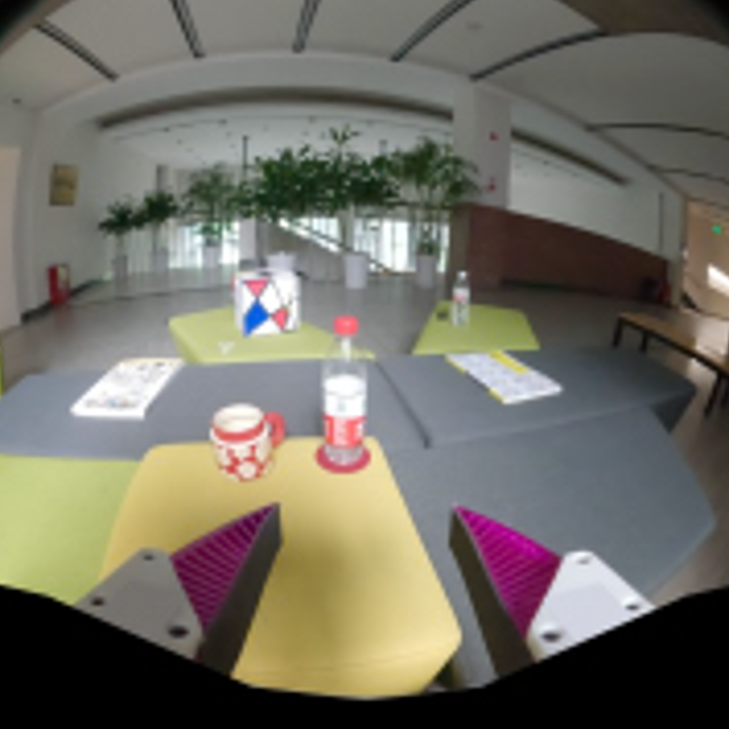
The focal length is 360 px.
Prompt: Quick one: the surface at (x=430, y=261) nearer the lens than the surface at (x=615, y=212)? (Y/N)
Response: Y.

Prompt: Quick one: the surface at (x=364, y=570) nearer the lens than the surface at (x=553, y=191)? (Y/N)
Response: Y.

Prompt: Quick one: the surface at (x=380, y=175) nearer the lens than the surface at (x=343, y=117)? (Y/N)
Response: Y.

